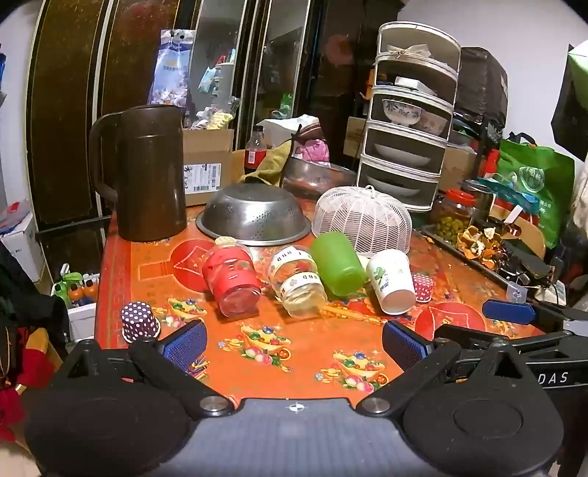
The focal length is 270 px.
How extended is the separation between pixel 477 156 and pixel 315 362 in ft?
3.557

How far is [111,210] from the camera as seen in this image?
3.102 feet

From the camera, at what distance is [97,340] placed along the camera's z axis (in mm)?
254

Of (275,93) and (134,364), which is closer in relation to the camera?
(134,364)

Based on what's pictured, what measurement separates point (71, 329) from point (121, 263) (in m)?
0.759

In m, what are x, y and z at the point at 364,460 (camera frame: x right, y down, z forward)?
(0.013, 0.039, 0.041)

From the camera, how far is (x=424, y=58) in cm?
45.7

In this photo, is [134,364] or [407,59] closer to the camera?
[134,364]

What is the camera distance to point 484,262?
523 millimetres

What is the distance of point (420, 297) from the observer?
0.401 meters

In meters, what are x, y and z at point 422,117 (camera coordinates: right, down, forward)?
(0.327, -0.361, 0.572)

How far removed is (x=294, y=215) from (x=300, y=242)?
0.063 metres

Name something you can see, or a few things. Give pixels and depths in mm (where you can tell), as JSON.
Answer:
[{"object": "dish rack", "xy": [408, 117], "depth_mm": 553}, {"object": "red-banded clear cup", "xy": [231, 281]}, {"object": "brown pitcher", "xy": [146, 172], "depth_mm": 426}, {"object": "steel colander", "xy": [254, 217], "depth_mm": 516}, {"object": "purple dotted small cup", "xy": [138, 322], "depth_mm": 257}, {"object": "white mesh food cover", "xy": [363, 218]}]

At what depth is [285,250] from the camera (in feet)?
1.158

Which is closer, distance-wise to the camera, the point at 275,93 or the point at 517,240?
the point at 517,240

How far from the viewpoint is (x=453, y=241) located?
0.598m

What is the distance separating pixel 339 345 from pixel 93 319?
1.011 metres

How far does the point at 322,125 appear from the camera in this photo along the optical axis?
1.325 m
